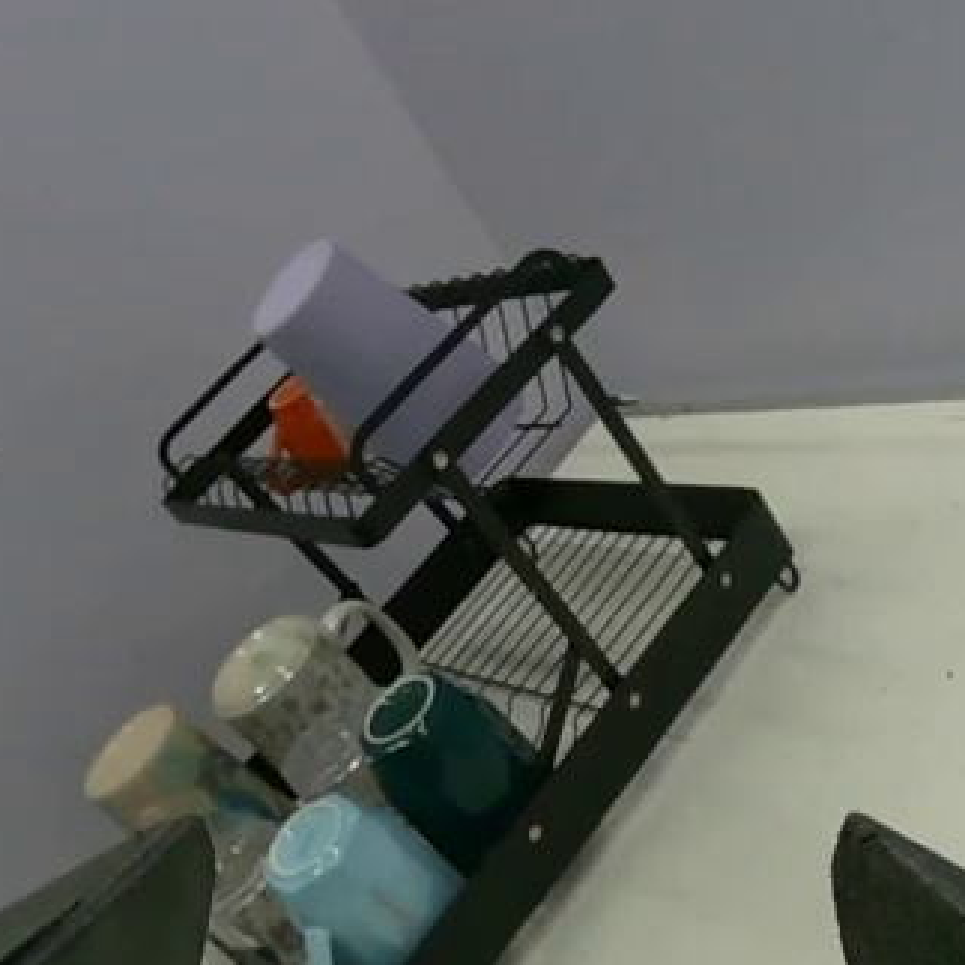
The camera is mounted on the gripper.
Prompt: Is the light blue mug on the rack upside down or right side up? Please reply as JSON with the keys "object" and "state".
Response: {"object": "light blue mug", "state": "upside down"}

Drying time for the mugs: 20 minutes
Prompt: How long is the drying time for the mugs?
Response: 20 minutes

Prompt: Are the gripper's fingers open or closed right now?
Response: The gripper is open, with its two fingers spread wide apart.

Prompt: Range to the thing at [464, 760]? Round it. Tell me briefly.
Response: Maybe 62cm.

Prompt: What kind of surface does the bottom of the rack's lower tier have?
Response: Parallel black wires

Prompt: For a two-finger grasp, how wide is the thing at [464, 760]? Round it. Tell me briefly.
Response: Maybe 10cm.

